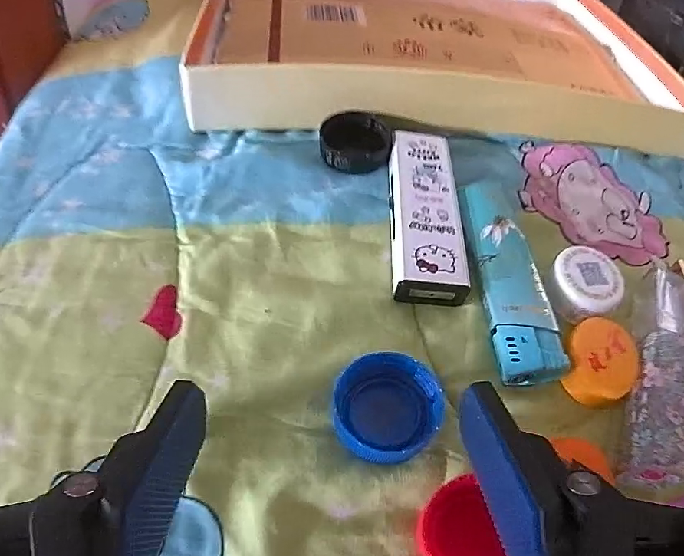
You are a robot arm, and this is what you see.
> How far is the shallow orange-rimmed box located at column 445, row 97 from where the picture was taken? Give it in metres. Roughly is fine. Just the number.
0.19
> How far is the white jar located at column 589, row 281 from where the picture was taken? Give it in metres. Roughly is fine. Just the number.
0.15
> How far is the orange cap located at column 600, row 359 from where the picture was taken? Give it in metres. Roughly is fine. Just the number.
0.13
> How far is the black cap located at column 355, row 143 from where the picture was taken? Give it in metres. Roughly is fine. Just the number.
0.19
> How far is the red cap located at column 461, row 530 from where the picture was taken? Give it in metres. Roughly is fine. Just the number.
0.11
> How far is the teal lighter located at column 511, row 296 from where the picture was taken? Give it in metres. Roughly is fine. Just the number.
0.15
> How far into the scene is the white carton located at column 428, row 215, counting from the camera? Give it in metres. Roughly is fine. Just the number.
0.16
